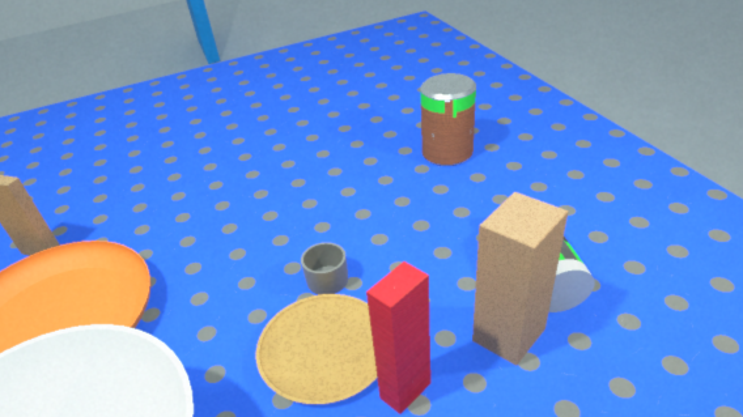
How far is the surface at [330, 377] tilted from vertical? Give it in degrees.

90

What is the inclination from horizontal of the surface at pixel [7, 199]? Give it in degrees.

90

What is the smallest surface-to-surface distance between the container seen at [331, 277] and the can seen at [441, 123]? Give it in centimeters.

23.6

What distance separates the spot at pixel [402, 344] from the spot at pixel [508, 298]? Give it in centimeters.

10.6

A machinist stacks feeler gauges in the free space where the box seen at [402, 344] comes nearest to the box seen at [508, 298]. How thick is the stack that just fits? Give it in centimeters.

6.5

